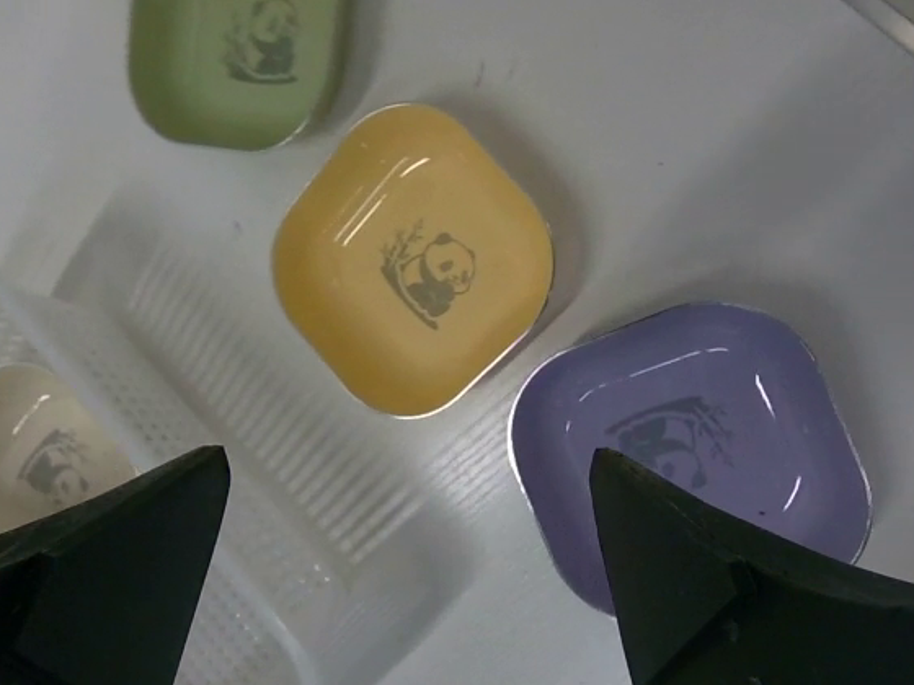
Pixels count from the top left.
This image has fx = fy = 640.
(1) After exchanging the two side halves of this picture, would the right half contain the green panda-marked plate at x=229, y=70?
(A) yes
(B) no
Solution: A
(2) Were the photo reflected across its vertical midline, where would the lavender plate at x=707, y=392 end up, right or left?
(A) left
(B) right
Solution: A
